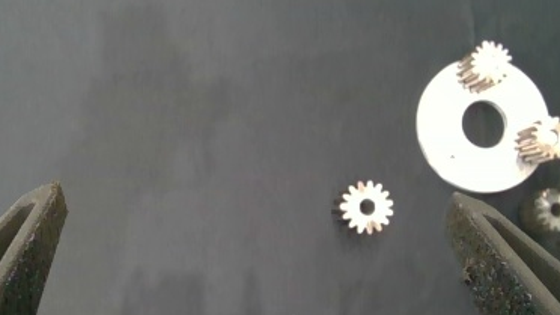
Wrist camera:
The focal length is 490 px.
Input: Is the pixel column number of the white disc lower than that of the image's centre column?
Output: no
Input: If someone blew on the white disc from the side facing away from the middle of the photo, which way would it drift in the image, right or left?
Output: left
